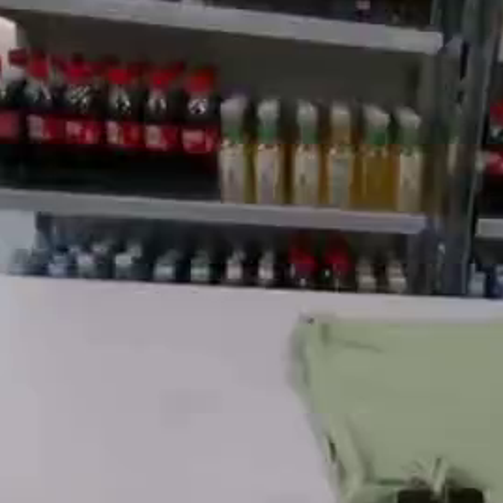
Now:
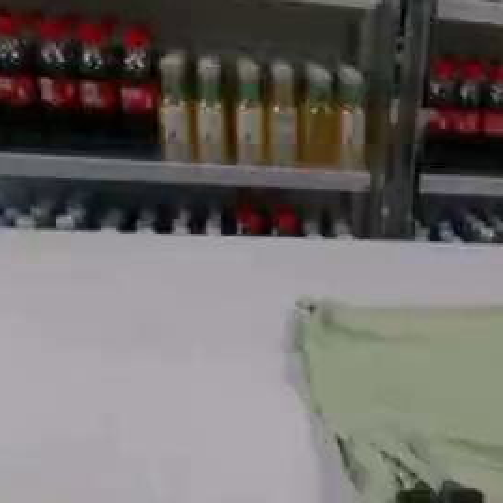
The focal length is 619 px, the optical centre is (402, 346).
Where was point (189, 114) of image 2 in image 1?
[247, 157]
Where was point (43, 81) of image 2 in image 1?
[110, 125]
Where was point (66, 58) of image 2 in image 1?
[132, 103]
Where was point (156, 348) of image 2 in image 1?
[177, 417]
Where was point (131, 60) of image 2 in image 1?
[194, 105]
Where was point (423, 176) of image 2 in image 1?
[481, 220]
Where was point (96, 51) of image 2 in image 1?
[161, 96]
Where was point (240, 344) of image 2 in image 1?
[268, 415]
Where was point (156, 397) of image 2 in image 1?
[168, 477]
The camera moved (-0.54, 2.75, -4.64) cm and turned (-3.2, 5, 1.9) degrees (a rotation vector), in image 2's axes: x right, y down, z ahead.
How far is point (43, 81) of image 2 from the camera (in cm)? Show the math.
Match in image 1: (110, 125)
Lens distortion: small
Without the rotation = (110, 125) rotated by (3.2, -5, -1.9) degrees = (25, 85)
Shift in x = 25 − 43 = -18 px
Pixels from centre = 25 − 402 = -377 px
Depth = (focal length × move right − pixels from centre × move ahead) / shift = (619 × (-0.54) − (-377) × (-4.64)) / (-18) = (-334.26 − 1749.28) / (-18) = -2083.54 / (-18) = 115.8 cm
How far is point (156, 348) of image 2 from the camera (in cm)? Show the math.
Match in image 1: (177, 417)
Lens distortion: small
Without the rotation = (177, 417) rotated by (3.2, -5, -1.9) degrees = (117, 393)
Shift in y = 393 − 348 = 45 px
Pixels from centre = 393 − 346 = 47 px
Depth = (focal length × move down − pixels from centre × move ahead) / shift = (619 × 2.75 − 47 × (-4.64)) / 45 = (1702.25 − (-218.08)) / 45 = 1920.33 / 45 = 42.7 cm
